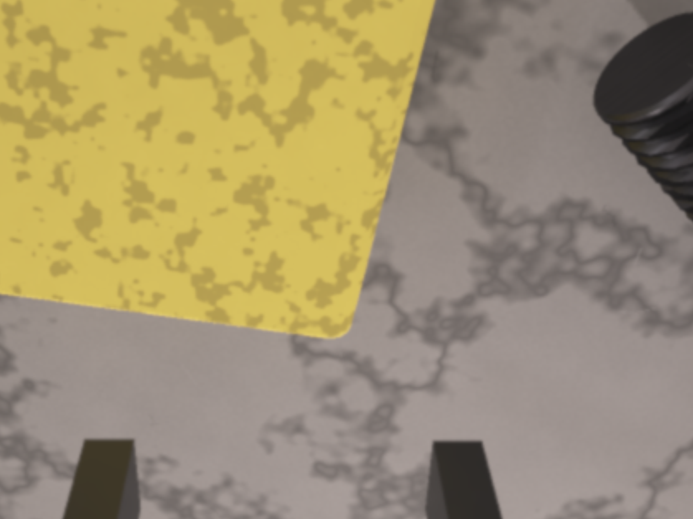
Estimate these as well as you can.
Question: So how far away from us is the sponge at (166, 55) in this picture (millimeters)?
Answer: 109

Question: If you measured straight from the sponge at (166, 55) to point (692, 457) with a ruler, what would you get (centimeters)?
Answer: 13.8

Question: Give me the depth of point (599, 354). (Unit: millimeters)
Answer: 175

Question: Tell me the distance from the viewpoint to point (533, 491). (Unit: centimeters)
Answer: 19.6

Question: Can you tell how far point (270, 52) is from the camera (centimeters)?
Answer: 11.0

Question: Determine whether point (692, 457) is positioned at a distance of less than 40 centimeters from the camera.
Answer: yep

